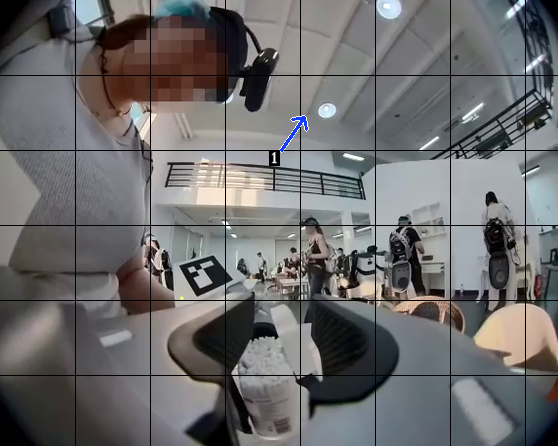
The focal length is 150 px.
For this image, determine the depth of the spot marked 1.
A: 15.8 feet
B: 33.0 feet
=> A
